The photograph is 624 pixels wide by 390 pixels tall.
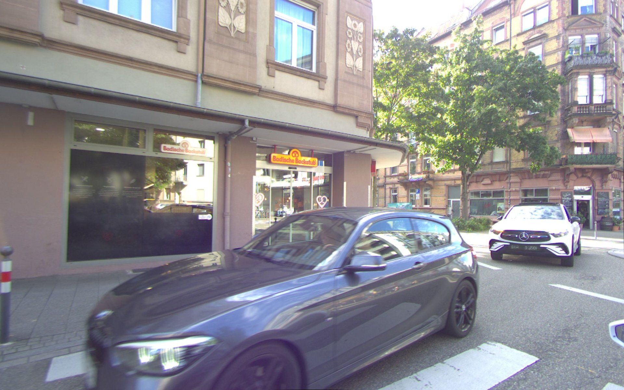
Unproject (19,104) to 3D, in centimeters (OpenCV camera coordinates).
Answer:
(-522, -159, 567)

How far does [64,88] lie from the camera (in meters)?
5.22

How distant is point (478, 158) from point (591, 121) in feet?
26.9

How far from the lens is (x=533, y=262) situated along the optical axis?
8224mm

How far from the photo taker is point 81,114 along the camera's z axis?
6.15m

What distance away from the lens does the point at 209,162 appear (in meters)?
7.66

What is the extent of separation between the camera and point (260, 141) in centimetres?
887

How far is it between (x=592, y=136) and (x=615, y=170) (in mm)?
4292

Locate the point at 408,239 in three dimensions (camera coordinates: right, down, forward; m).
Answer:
(1.16, 0.49, 3.95)

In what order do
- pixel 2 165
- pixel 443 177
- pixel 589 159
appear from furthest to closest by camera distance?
pixel 443 177 > pixel 589 159 > pixel 2 165

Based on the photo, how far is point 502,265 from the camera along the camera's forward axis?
8361 millimetres

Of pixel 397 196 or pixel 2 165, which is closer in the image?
pixel 2 165

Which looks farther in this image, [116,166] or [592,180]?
[592,180]

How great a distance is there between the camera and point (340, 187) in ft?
32.1

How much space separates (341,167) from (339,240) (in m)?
6.04

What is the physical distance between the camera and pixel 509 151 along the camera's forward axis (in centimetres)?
2710

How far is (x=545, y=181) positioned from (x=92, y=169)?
28.8 meters

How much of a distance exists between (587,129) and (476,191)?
1006cm

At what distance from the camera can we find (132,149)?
6.63m

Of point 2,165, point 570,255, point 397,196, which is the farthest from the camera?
point 397,196

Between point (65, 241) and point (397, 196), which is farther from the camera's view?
point (397, 196)

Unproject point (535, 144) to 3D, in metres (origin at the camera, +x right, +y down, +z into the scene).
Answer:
(14.35, -3.33, 20.79)

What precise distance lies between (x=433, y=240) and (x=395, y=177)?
35.2m
